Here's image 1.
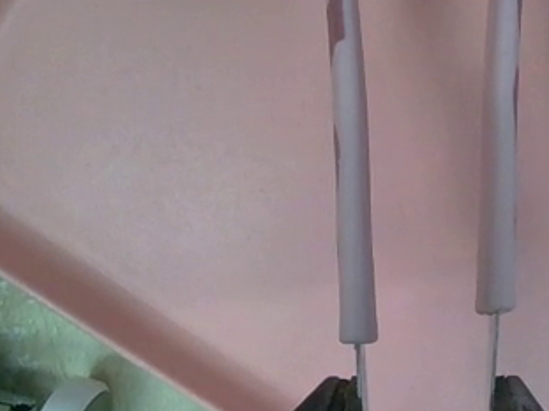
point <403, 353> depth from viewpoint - 19.9 cm
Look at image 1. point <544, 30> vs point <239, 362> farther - point <239, 362>
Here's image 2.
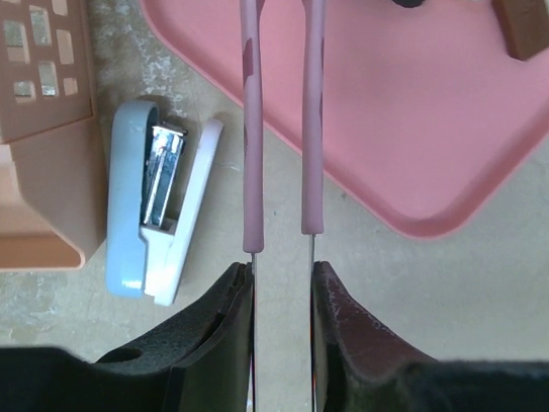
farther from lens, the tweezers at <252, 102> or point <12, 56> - point <12, 56>
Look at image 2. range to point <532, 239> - 26.6 cm
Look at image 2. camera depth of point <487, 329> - 28.6 cm
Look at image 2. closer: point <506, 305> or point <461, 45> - point <461, 45>
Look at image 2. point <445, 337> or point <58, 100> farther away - point <445, 337>
